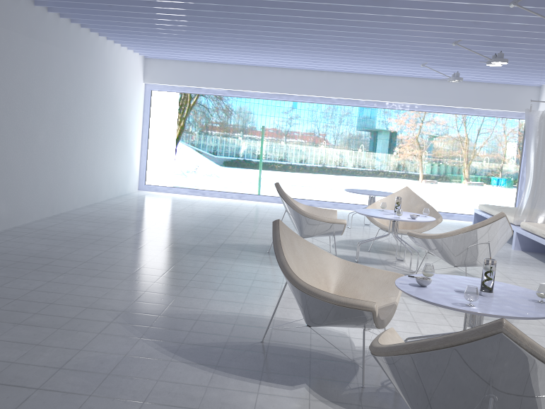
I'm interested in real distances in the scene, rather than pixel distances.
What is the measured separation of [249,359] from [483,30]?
4.64 metres

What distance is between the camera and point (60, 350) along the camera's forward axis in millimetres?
3357

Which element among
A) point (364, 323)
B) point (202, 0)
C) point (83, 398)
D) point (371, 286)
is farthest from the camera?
point (202, 0)

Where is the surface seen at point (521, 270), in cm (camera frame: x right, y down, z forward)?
(273, 72, 701)

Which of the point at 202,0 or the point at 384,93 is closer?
the point at 202,0

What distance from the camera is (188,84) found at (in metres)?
11.4

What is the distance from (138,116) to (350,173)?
180 inches

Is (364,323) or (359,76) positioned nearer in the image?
(364,323)

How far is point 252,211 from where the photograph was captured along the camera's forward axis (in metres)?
10.1

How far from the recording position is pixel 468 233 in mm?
5499

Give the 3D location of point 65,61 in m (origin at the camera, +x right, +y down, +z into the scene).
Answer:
(-2.62, -1.80, 7.82)

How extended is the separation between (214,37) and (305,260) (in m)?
5.43

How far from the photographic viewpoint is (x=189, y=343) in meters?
3.67

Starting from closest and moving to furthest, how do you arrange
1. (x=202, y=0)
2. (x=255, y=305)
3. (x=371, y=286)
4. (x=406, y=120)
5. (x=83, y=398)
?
(x=83, y=398)
(x=371, y=286)
(x=255, y=305)
(x=202, y=0)
(x=406, y=120)

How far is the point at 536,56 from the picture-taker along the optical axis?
7.88 metres

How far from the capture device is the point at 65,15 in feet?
24.7

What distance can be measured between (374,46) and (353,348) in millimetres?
5103

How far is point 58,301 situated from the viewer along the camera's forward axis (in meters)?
4.24

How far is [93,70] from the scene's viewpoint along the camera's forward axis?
29.0ft

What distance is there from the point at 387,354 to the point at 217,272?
135 inches

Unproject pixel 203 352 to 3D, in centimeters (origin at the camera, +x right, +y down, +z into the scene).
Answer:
(-39, 83, 355)

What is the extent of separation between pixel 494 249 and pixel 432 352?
395 cm

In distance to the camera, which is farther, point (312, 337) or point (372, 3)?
point (372, 3)
